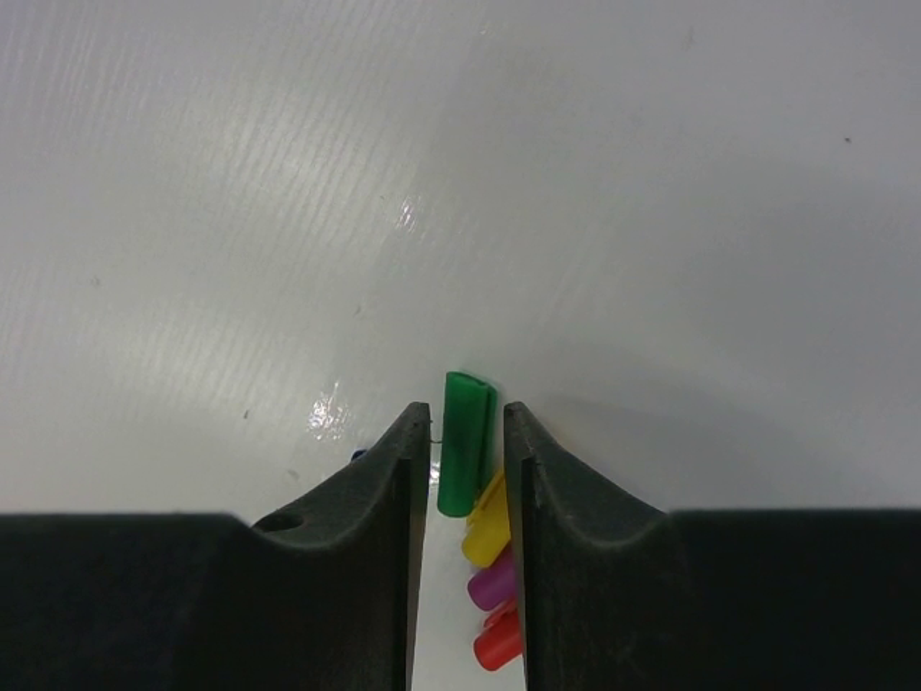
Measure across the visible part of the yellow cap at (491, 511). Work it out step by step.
Real size ≈ 2.9 cm
Edge pixels: (482, 567), (498, 471)
Size in the image = √((498 - 482)² + (567 - 471)²) = 97 px
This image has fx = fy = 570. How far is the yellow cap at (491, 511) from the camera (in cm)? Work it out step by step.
Distance = focal length × real size / size in the image = 570 × 2.9 / 97 = 17.0 cm
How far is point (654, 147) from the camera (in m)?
0.145
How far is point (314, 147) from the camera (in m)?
0.155
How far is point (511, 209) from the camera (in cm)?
15.2
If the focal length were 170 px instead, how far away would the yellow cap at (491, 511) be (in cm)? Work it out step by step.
Distance = focal length × real size / size in the image = 170 × 2.9 / 97 = 5.1 cm
